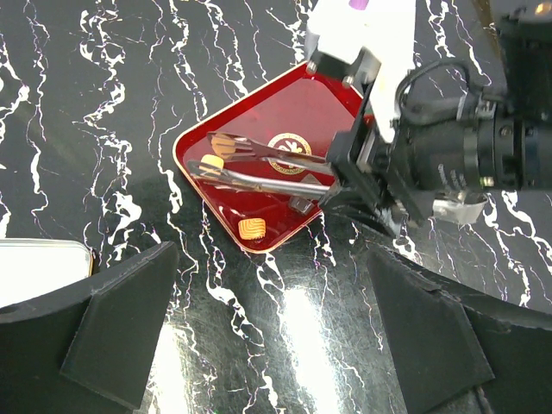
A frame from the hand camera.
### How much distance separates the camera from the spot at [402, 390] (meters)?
0.114

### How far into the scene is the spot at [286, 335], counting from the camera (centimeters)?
35.1

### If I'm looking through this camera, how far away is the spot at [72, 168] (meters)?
0.373

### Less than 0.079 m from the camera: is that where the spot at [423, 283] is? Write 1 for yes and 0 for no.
0

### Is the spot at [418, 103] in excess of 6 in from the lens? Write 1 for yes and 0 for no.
1

